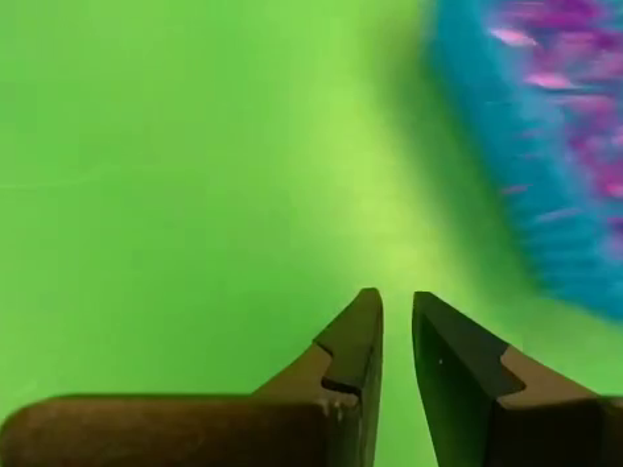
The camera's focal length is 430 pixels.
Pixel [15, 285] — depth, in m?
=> about 0.160 m
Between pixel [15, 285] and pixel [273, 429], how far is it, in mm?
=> about 159 mm
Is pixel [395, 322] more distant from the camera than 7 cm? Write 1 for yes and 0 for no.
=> 1
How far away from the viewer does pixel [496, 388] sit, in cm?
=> about 6.0 cm
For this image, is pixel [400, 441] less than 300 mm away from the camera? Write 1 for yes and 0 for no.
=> 1
